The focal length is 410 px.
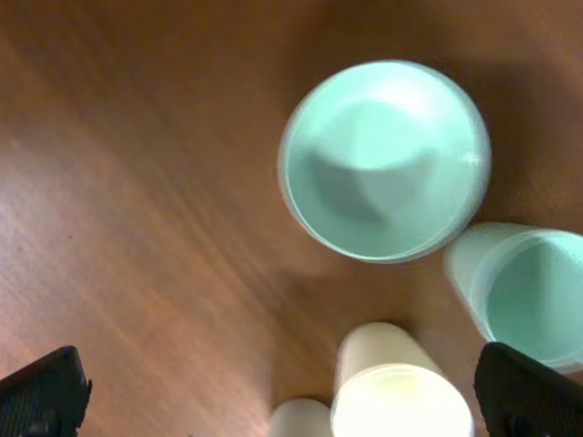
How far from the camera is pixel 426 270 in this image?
0.305 m

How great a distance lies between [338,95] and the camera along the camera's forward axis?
0.922ft

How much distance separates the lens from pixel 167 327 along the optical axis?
0.325 meters

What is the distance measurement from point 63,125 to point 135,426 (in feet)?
0.827

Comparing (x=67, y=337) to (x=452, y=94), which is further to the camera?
(x=67, y=337)

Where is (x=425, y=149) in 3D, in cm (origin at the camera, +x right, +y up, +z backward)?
(9.3, 4.8, -28.7)

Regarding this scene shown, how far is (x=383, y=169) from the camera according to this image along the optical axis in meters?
0.292

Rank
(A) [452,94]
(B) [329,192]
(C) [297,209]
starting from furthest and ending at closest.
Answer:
(B) [329,192]
(C) [297,209]
(A) [452,94]

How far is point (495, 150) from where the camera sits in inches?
11.33

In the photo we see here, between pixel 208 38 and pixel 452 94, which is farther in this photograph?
pixel 208 38

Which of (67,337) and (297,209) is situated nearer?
(297,209)

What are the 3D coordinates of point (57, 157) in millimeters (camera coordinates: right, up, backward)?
(-177, 46, -306)

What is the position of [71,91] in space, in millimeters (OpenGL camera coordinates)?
(-161, 93, -297)

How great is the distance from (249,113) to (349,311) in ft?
0.542

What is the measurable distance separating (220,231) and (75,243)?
0.382 feet

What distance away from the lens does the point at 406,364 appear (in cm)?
23.5

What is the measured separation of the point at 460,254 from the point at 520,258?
0.182 ft

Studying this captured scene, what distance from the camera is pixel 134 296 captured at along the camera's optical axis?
322mm

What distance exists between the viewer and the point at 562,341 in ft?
0.772

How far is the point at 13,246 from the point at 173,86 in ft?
0.600

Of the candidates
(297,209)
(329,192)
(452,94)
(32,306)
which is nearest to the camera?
(452,94)

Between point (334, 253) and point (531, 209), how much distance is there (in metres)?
0.144

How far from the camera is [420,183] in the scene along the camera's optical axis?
0.290 metres
